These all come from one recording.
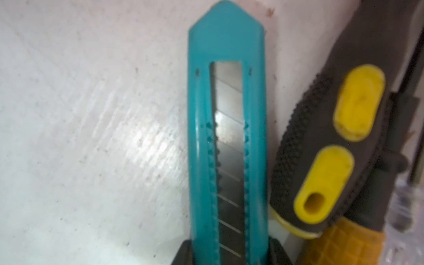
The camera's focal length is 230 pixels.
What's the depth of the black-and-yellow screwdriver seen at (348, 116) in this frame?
2.3 inches.

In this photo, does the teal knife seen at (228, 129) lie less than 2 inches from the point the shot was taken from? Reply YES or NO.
NO.

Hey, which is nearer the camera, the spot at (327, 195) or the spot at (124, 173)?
The spot at (327, 195).

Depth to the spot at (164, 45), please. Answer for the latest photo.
3.2 inches.

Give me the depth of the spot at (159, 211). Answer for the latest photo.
3.9 inches.

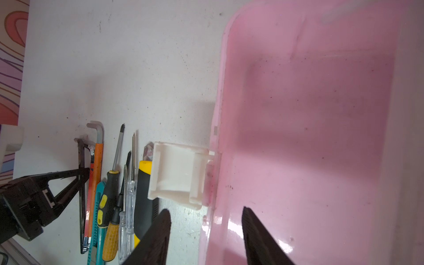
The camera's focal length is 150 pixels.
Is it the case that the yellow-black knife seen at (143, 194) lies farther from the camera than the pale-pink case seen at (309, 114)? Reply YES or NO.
YES.

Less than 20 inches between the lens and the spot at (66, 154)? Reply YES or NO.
YES.

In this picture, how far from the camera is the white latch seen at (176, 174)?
5.3 inches.

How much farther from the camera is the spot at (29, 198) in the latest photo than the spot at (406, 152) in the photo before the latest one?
4.5 inches.

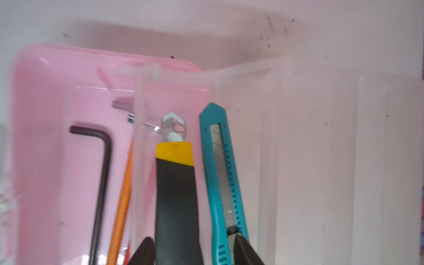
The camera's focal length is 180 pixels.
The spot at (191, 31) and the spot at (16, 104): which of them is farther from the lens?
The spot at (191, 31).

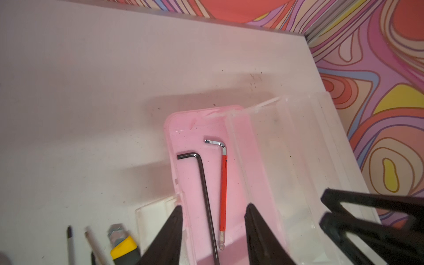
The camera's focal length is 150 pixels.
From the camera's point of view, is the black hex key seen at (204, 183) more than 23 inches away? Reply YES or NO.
NO.

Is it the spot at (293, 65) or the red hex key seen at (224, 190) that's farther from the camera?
The spot at (293, 65).

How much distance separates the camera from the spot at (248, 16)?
18.1 inches.

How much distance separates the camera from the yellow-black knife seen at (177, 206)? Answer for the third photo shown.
5.3 inches.

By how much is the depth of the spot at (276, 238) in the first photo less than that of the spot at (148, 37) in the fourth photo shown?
9.3 inches.

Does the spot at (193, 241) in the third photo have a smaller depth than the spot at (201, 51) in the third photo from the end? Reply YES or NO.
YES.

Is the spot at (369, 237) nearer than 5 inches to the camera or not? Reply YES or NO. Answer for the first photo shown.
YES.

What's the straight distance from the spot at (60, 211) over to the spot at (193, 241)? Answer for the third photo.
6.3 inches.

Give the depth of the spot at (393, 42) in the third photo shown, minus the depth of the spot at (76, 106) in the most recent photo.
4.0 inches.

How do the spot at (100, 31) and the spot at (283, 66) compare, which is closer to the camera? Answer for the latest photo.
The spot at (100, 31).

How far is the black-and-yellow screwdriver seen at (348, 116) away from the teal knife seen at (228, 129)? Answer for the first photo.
1.6 inches.

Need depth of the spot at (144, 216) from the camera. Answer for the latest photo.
7.1 inches.

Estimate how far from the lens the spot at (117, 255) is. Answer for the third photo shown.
7.5 inches.

